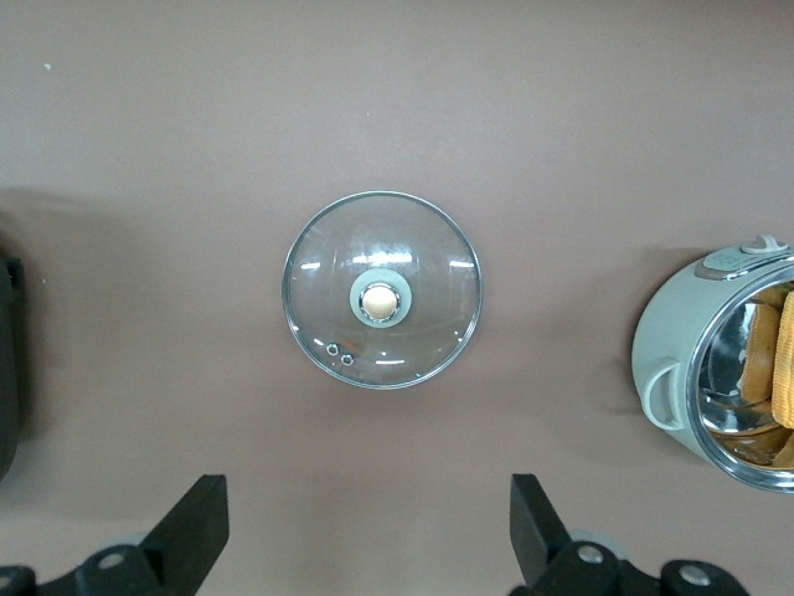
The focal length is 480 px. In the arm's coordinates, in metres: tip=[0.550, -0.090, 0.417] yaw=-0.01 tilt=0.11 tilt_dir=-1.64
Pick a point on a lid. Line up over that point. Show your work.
Lid: pixel (381, 291)
Spot straight below the gripper: (393, 293)
Offset right in the image ≈ -0.013 m
Offset up in the image ≈ 0.003 m
Image right, in the arm's axes = (cos(yaw), sin(yaw)) = (cos(-0.01), sin(-0.01)) = (1.000, -0.010)
Image up, in the arm's axes = (-sin(yaw), cos(yaw)) = (0.010, 1.000)
Move = offset right * image right + offset up * image up = -0.013 * (1.000, -0.010) + 0.003 * (0.010, 1.000) = (-0.013, 0.003) m
Target = tip + move = (0.550, -0.090) + (-0.013, 0.003) = (0.537, -0.087) m
Length of the move = sqrt((-0.013)^2 + 0.003^2) = 0.013 m
Lined up before moving (within 0.02 m)? 0.013 < 0.02, so yes
